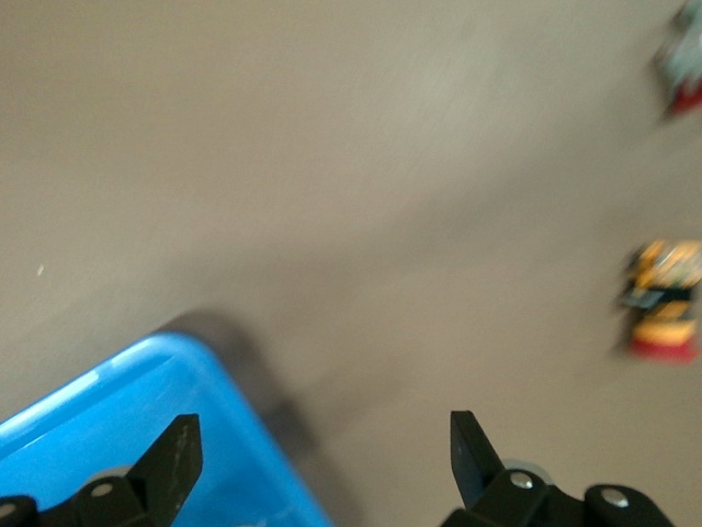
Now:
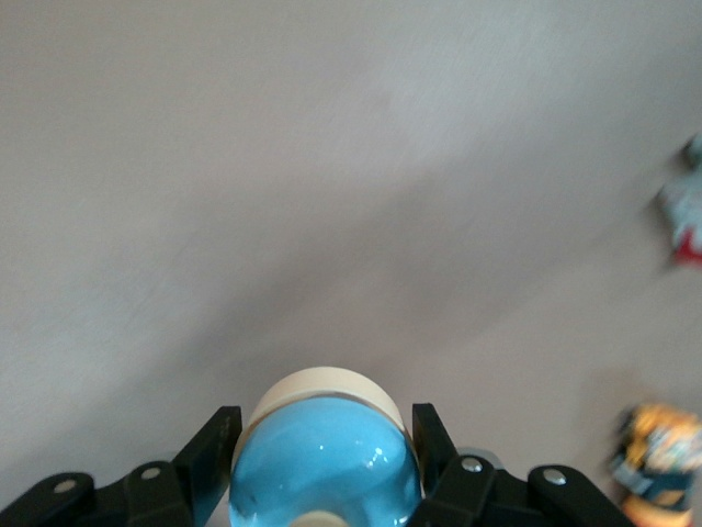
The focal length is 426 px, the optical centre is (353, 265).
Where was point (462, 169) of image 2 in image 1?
[496, 28]
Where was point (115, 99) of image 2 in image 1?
out of view
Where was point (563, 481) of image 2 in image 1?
on the gripper
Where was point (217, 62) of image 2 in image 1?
out of view
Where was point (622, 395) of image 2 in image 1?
[630, 235]
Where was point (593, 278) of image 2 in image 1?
[604, 127]
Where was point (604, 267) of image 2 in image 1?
[613, 117]
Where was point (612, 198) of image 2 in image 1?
[619, 56]
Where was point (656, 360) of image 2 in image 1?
[658, 203]
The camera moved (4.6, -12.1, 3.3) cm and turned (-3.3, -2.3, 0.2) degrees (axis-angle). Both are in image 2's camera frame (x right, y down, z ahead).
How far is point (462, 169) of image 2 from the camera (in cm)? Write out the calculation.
Same point in image 1: (496, 28)
Lens distortion: small
Without the rotation = (496, 28) rotated by (3.3, 2.3, -0.2) degrees = (520, -10)
Parallax in y = -10 - 169 = -179 px
Pixels from centre = -10 - 265 = -275 px
Depth = (focal length · move down - pixels from centre · move ahead) / parallax = (426 · (-12.1) - (-275) · 3.3) / (-179) = (-5154.6 - (-907.5)) / (-179) = -4247.1 / (-179) = 23.7 cm
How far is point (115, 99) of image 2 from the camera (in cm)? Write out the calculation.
Same point in image 1: out of view, so can't triangulate
Estimated depth ≈ 22.3 cm
